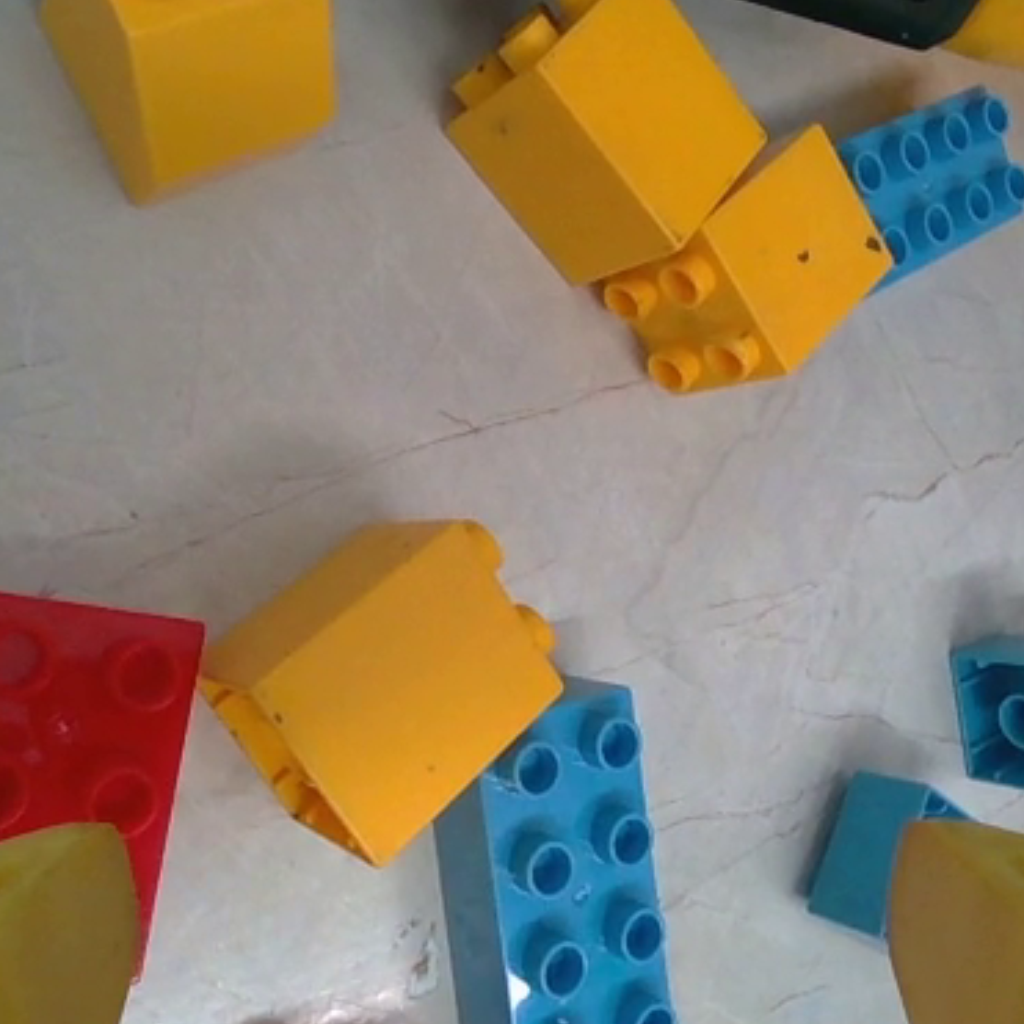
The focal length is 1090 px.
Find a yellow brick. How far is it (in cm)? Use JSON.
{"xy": [385, 677], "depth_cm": 14.8}
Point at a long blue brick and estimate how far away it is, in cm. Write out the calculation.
Location: (558, 898)
Edges: (446, 913), (657, 885)
Size in pixels = √((657 − 446)² + (913 − 885)²) = 213 px
Real size ≈ 3.6 cm
Distance from the camera = focal length × real size / size in pixels = 1090 × 3.6 / 213 = 18.4 cm
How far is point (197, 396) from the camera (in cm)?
16.8
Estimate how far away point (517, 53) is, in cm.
17.4
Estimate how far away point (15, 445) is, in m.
0.154
